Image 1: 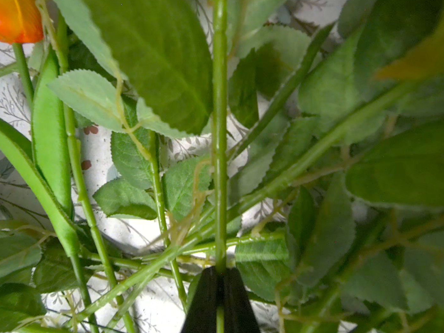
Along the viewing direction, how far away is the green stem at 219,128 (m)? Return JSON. {"estimate_m": 0.078}
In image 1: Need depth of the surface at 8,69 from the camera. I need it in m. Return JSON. {"estimate_m": 0.148}
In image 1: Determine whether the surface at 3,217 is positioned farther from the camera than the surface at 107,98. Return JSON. {"estimate": true}
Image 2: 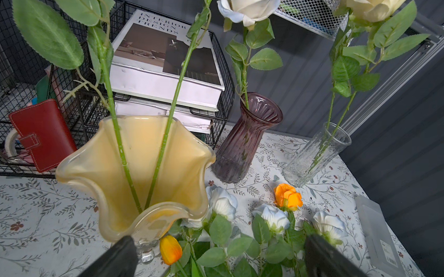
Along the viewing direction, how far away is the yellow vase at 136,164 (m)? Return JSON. {"estimate_m": 0.242}
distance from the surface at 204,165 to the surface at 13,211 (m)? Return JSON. {"estimate_m": 0.362}
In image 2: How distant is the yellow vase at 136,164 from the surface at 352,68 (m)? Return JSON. {"estimate_m": 0.390}
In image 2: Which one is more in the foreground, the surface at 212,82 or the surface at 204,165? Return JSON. {"estimate": "surface at 204,165"}
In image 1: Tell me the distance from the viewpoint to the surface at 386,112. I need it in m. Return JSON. {"estimate_m": 0.074}
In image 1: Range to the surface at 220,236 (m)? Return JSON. {"estimate_m": 0.085}
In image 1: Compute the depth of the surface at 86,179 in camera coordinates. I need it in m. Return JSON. {"estimate_m": 0.157}
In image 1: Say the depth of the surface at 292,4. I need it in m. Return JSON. {"estimate_m": 0.112}
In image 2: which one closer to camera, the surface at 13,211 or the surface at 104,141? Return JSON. {"estimate": "surface at 104,141"}
